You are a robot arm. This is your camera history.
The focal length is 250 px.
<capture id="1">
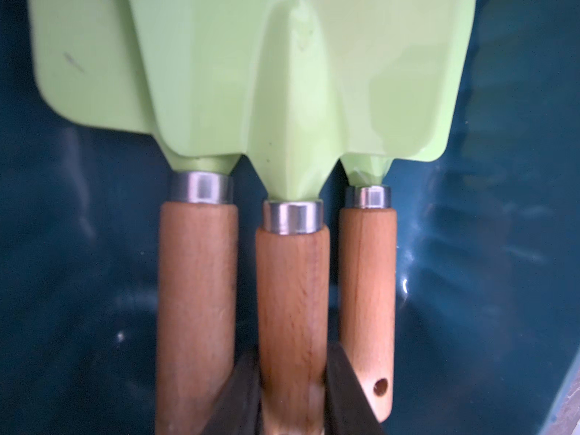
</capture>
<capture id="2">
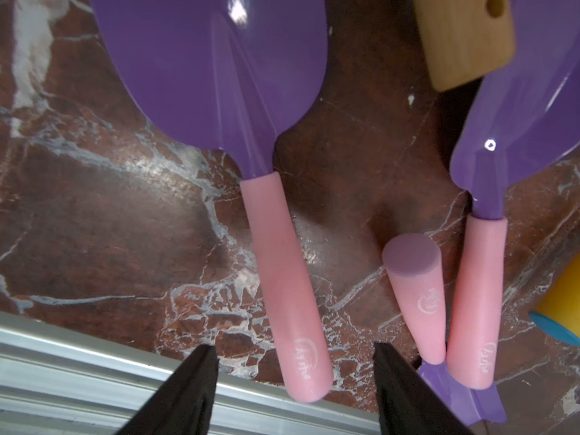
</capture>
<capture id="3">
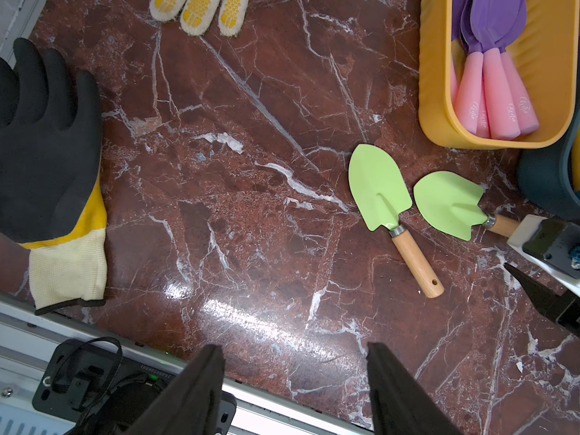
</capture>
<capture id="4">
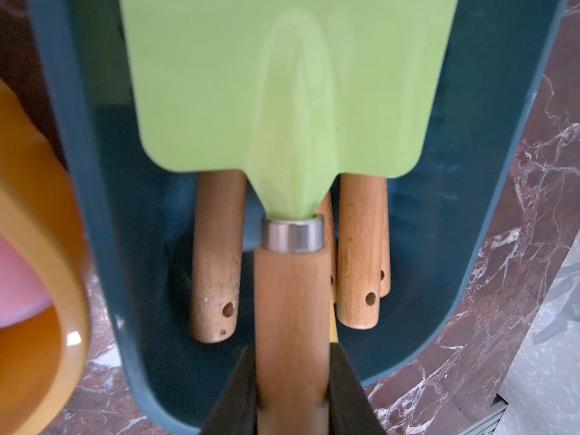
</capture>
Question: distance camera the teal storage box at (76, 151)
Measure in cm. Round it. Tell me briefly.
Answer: About 5 centimeters.

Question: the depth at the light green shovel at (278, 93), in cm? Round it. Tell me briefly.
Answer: About 6 centimeters from the camera.

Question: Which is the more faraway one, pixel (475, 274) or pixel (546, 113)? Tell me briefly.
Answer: Pixel (475, 274) is deeper.

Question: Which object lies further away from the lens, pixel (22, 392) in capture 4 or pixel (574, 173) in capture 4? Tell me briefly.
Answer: That would be pixel (574, 173) in capture 4.

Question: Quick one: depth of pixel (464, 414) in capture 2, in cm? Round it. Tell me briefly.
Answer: Maybe 20 centimeters.

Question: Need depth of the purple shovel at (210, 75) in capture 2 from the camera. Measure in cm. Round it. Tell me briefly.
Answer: About 9 centimeters.

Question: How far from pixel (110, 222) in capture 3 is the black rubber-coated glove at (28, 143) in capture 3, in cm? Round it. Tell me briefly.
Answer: My estimate is 9 centimeters.

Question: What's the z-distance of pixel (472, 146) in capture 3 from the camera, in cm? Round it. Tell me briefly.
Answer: Close to 28 centimeters.

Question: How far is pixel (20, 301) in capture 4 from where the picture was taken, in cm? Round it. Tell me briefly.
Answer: About 8 centimeters.

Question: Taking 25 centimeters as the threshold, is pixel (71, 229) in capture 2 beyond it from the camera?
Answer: no

